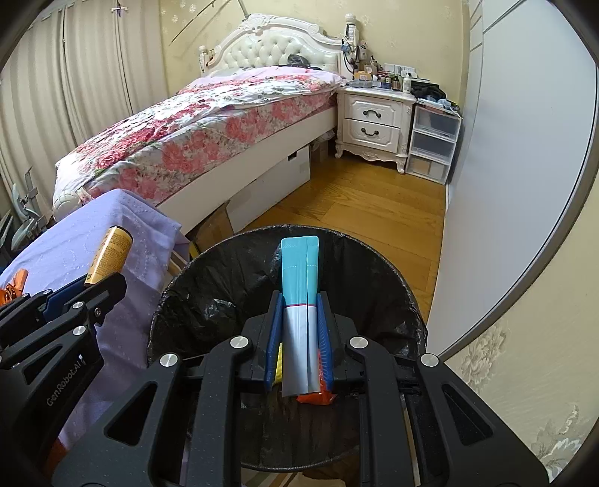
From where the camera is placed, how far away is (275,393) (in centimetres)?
23.5

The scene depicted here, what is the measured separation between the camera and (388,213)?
117.7 cm

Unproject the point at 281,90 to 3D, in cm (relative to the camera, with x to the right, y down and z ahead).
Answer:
(-9.2, -74.0, 95.6)

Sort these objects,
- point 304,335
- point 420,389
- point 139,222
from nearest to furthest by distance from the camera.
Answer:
point 420,389
point 304,335
point 139,222

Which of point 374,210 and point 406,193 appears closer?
point 374,210

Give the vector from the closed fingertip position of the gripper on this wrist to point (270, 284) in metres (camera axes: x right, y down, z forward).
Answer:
(-0.038, 0.016, 0.151)

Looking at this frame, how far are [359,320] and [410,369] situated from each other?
223 mm

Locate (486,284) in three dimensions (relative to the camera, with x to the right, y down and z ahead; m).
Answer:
(0.363, 0.082, 0.338)

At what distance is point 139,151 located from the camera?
51.5 cm

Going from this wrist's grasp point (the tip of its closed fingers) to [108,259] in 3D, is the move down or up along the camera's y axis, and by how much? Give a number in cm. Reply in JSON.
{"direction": "up", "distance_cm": 2.5}

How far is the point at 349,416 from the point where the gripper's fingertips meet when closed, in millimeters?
152

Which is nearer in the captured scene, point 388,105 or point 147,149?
point 147,149

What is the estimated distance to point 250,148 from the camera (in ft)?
3.02

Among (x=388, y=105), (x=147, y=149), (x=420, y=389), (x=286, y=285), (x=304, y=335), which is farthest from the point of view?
(x=388, y=105)

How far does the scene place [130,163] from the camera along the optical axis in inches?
19.56

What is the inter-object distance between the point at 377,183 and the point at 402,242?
54.1 centimetres

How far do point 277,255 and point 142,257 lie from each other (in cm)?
18.5

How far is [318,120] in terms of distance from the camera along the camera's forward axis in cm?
130.3

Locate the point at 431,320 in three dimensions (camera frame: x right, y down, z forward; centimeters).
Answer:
(44.5, 26.7, 65.8)

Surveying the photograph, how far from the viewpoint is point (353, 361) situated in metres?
0.07

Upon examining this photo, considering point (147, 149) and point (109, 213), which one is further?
point (147, 149)

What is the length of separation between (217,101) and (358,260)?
862mm

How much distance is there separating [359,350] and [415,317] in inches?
5.92

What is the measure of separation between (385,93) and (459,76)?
70.7cm

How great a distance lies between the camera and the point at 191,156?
2.238 feet

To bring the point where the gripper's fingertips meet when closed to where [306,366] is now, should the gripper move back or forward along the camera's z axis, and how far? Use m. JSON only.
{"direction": "back", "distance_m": 0.033}

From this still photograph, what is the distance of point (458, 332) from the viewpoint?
1.264 ft
